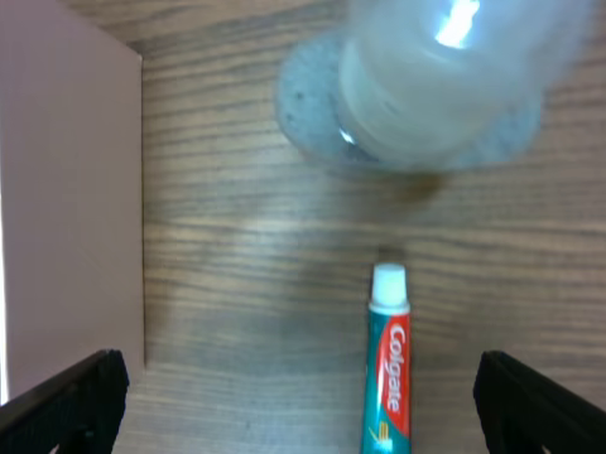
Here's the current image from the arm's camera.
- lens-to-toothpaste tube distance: 21.2 centimeters
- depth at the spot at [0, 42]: 13.0 centimeters
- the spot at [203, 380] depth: 24.2 centimeters
